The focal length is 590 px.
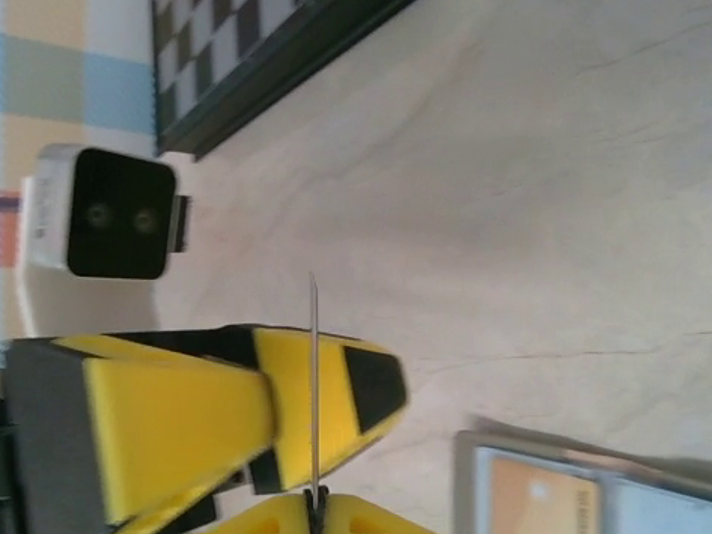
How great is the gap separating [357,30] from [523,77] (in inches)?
5.12

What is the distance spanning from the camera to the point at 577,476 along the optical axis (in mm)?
251

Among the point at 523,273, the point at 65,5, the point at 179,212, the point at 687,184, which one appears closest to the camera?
the point at 179,212

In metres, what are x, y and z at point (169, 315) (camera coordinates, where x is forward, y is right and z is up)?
(0.663, -0.214, -0.055)

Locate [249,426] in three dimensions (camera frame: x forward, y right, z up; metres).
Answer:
(0.123, -0.023, -0.034)

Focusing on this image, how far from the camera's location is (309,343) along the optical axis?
0.19 metres

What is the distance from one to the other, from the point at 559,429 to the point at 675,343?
6.5 centimetres

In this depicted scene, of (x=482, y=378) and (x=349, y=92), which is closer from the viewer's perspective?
(x=482, y=378)

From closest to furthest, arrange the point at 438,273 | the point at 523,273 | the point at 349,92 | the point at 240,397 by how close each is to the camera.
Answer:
the point at 240,397, the point at 523,273, the point at 438,273, the point at 349,92

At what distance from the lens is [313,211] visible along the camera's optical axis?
0.43m

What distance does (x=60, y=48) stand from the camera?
0.68m

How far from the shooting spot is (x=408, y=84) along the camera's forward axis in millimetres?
353

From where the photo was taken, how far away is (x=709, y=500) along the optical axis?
0.22 metres

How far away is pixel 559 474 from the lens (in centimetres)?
25.8

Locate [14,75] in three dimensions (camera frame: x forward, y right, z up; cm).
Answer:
(65.3, -38.8, 21.8)

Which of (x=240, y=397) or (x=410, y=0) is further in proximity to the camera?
(x=410, y=0)

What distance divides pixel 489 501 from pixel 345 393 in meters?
0.15

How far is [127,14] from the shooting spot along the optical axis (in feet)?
2.39

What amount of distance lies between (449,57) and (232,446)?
10.51 inches

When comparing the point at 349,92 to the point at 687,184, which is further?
the point at 349,92

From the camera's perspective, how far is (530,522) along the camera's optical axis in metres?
0.27

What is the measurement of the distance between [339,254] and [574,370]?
18.3 centimetres

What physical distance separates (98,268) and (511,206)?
19.4cm
